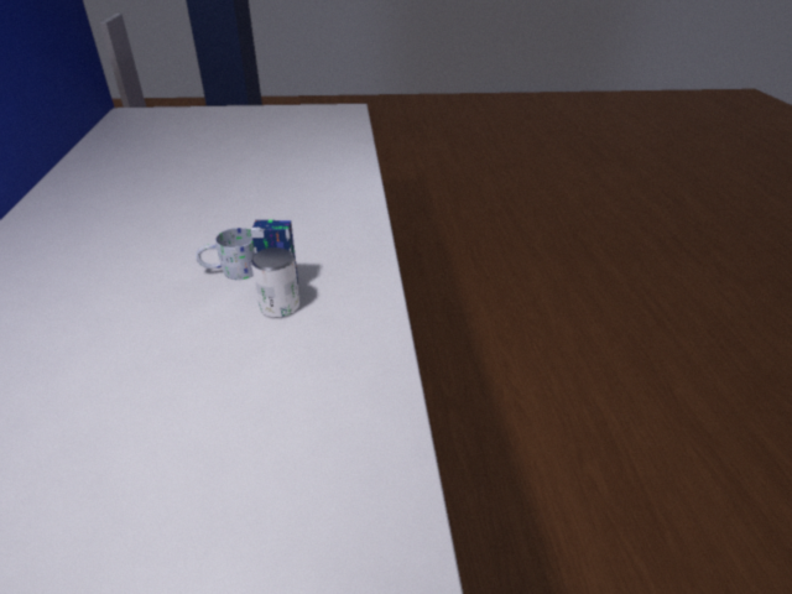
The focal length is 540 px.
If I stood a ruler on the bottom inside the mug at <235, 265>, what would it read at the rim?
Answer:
7.4 centimetres
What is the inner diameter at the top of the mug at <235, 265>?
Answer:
7.5 centimetres
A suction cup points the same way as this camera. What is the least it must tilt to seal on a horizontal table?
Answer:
53°
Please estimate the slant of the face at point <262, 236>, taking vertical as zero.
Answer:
1°
